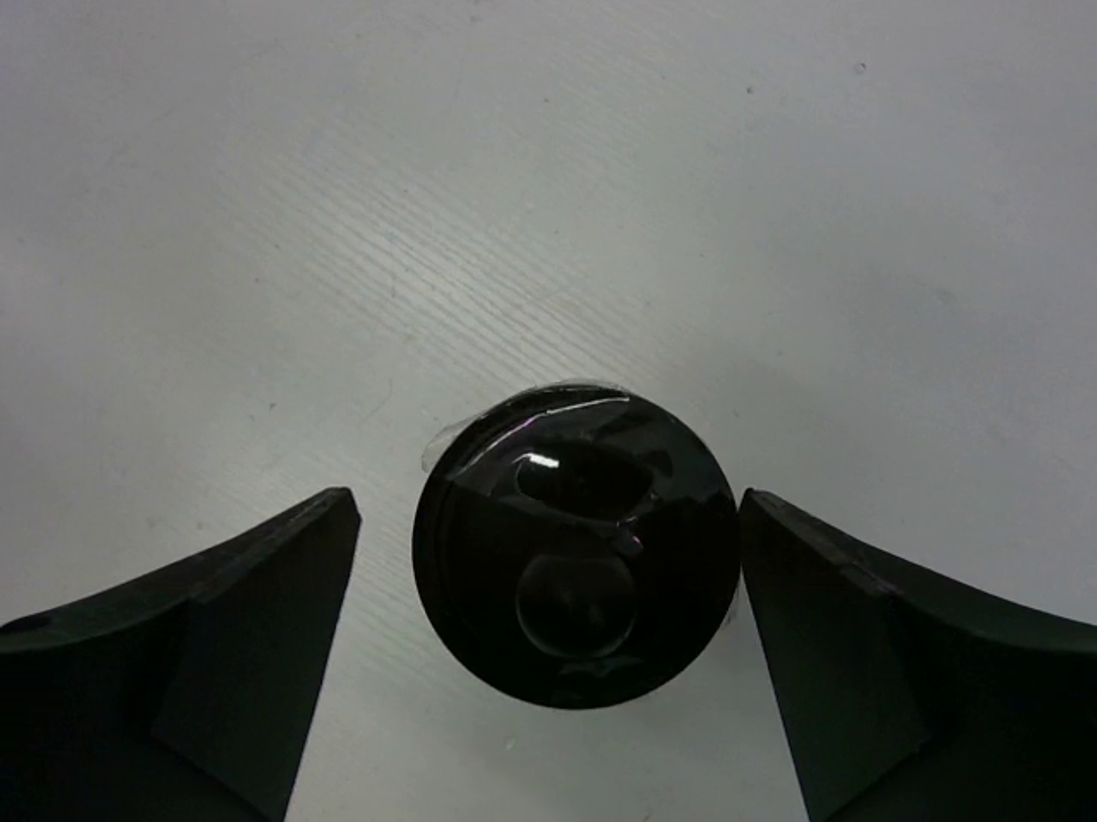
### teleop here, will the glossy black cap fit between the pads at 5 cm open?
nope

### how far away is the glossy black cap from the camera in this shot
around 11.8 cm

